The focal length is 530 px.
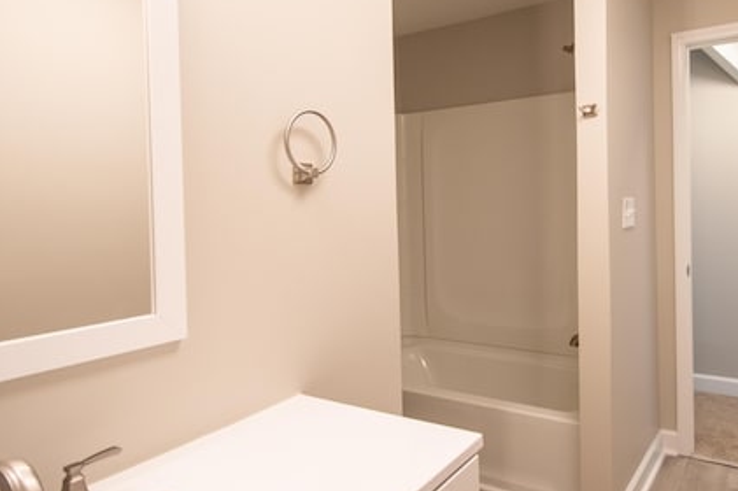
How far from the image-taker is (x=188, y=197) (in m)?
1.06

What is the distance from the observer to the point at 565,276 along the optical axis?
2.84m

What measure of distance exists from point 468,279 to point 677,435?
141 cm

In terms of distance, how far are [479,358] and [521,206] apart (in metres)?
0.96

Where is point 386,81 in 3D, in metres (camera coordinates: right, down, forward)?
(0.06, -0.48, 1.50)

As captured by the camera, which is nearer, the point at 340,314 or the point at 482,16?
the point at 340,314

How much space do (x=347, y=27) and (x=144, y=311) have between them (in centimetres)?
85

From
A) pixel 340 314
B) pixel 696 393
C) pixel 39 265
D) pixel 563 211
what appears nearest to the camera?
pixel 39 265

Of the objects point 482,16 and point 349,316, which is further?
point 482,16

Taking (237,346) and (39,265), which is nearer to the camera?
(39,265)

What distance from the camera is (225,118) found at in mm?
1114

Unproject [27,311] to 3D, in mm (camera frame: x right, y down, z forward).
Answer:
(-500, 94, 877)

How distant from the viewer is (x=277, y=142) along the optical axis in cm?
122

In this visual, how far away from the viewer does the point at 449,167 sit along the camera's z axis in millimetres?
3256

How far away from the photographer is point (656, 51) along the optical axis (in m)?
2.52

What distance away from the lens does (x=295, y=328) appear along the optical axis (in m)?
1.28

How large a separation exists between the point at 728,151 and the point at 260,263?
141 inches

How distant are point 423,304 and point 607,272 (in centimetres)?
167

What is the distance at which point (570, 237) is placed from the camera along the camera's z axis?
2794mm

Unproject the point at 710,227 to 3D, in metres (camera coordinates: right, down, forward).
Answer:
(2.44, -0.13, 3.44)

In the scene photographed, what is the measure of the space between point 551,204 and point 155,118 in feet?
7.65

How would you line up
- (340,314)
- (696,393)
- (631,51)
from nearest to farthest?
(340,314)
(631,51)
(696,393)

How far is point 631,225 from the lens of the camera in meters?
2.18
